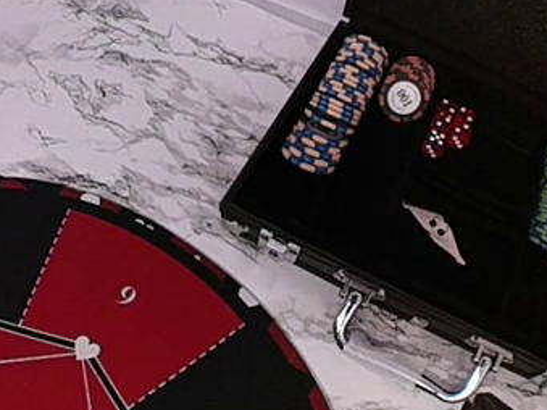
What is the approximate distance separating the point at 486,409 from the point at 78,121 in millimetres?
376

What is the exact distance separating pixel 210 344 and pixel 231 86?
0.209 meters

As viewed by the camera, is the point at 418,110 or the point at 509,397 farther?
the point at 418,110

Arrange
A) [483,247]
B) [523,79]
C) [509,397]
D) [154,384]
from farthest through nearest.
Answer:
[523,79] → [483,247] → [509,397] → [154,384]

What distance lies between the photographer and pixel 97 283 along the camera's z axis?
0.342 metres

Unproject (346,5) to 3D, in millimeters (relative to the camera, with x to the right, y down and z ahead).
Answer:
(62, -163, 437)

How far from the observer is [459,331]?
33.4 cm

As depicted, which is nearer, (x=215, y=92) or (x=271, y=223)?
(x=271, y=223)

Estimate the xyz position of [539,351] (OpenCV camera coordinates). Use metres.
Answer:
(0.175, 0.097, 0.330)

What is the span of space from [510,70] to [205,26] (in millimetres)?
263

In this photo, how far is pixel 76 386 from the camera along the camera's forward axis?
0.309 meters

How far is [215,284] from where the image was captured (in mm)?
354

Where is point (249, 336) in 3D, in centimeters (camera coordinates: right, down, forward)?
(-1.4, 8.2, 34.0)

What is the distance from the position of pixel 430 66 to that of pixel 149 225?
0.250 meters

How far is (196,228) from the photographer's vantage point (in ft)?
1.225

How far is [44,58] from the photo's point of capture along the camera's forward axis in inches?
16.98

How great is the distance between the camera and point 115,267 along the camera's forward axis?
0.350m

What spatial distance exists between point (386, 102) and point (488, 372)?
0.698 feet

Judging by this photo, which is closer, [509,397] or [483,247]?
[509,397]

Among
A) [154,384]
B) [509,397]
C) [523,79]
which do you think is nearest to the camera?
[154,384]

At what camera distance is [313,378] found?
1.088 ft

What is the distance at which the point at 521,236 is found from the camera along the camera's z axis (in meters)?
0.377

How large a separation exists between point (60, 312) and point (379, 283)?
19.9 centimetres
